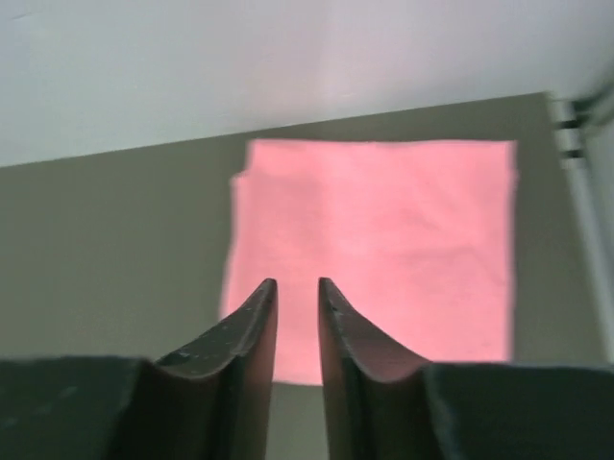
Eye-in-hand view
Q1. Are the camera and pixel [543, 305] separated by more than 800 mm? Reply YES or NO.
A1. NO

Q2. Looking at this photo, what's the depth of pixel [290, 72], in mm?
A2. around 292 mm

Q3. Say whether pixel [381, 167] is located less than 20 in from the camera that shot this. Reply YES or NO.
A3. YES

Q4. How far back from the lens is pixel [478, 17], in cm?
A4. around 24.8 cm

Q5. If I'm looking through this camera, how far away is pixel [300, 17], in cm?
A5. around 23.5 cm

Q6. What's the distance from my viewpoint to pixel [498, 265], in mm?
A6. around 320 mm

